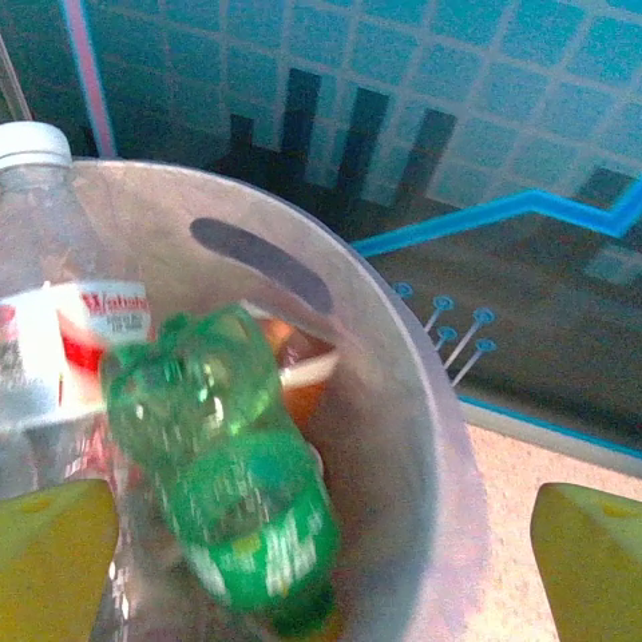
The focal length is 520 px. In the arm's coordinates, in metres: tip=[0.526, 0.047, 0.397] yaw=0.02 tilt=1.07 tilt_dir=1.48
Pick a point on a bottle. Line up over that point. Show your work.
Bottle: at (198, 413)
Spot straight below the gripper: (268, 584)
Error right in the picture ~ -0.029 m
Error up in the picture ~ 0.049 m
Picture right, in the arm's axes = (cos(yaw), sin(yaw)) = (cos(0.02), sin(0.02)) = (1.000, 0.020)
Picture up, in the arm's axes = (-sin(yaw), cos(yaw)) = (-0.020, 1.000)
Move = error right * picture right + error up * picture up = -0.029 * (1.000, 0.020) + 0.049 * (-0.020, 1.000) = (-0.030, 0.048) m
Goal = tip + move = (0.526, 0.047) + (-0.030, 0.048) = (0.496, 0.095) m
Length of the move = sqrt((-0.030)**2 + 0.048**2) = 0.057 m
Already lined up (within 0.02 m)? 0.057 >= 0.02, so no
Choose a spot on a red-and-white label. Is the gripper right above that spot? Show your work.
Red-and-white label: at (55, 331)
Spot straight below the gripper: (268, 584)
Error right in the picture ~ -0.084 m
Error up in the picture ~ 0.076 m
Picture right, in the arm's axes = (cos(yaw), sin(yaw)) = (cos(0.02), sin(0.02)) = (1.000, 0.020)
Picture up, in the arm's axes = (-sin(yaw), cos(yaw)) = (-0.020, 1.000)
Move = error right * picture right + error up * picture up = -0.084 * (1.000, 0.020) + 0.076 * (-0.020, 1.000) = (-0.086, 0.074) m
Goal = tip + move = (0.526, 0.047) + (-0.086, 0.074) = (0.440, 0.121) m
Length of the move = sqrt((-0.086)**2 + 0.074**2) = 0.113 m
Lined up (within 0.02 m)? 0.113 >= 0.02, so no
